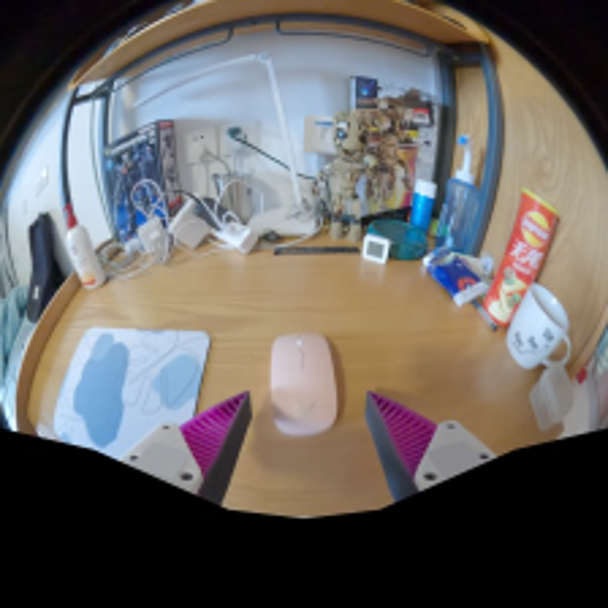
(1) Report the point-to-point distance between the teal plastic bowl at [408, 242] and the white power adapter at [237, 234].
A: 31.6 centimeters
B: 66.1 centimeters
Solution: A: 31.6 centimeters
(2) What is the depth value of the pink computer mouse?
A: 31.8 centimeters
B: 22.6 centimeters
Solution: B: 22.6 centimeters
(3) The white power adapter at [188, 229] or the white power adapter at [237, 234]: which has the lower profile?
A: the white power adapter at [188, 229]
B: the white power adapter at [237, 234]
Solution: B: the white power adapter at [237, 234]
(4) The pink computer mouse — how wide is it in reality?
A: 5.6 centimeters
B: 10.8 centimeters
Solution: A: 5.6 centimeters
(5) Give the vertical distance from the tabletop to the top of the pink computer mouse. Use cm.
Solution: 1.7 centimeters
